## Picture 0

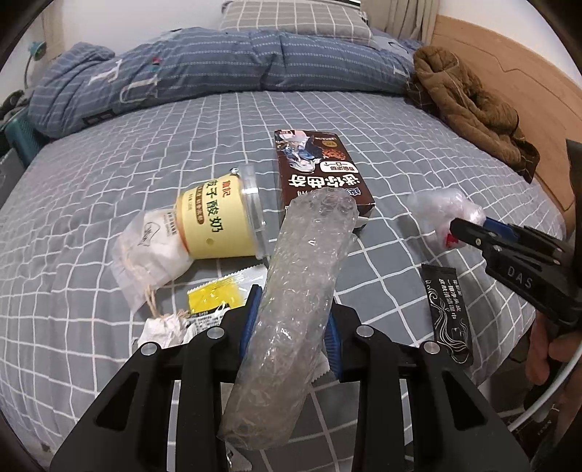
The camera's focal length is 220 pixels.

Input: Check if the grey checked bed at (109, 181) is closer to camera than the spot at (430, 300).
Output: No
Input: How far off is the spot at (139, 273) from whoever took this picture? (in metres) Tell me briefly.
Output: Looks like 0.17 meters.
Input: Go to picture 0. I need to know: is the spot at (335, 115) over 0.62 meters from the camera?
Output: No
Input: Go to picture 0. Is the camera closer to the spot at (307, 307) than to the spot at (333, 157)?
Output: Yes
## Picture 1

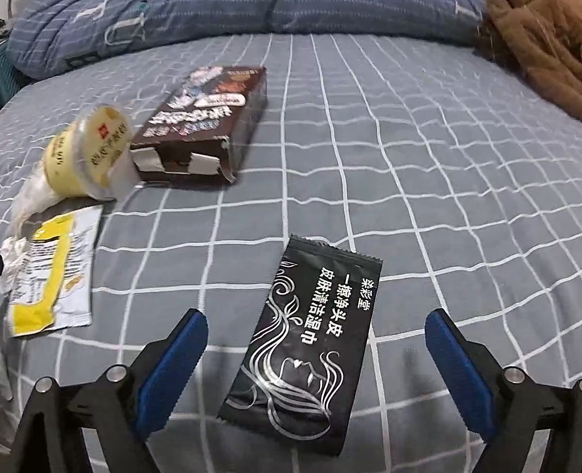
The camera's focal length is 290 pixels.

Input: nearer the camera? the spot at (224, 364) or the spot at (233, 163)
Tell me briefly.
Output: the spot at (224, 364)
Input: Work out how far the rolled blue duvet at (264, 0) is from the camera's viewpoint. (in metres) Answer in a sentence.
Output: The rolled blue duvet at (264, 0) sits about 0.54 meters away.
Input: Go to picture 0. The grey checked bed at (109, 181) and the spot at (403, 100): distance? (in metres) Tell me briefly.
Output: About 1.04 meters, straight-line.
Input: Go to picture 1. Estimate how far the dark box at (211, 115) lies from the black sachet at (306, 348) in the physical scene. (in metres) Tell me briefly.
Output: roughly 0.19 meters
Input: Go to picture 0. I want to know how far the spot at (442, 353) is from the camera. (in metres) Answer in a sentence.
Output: I'd estimate 0.06 meters.
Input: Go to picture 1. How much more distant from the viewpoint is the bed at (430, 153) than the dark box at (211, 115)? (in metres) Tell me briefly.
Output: Around 0.04 meters deeper.
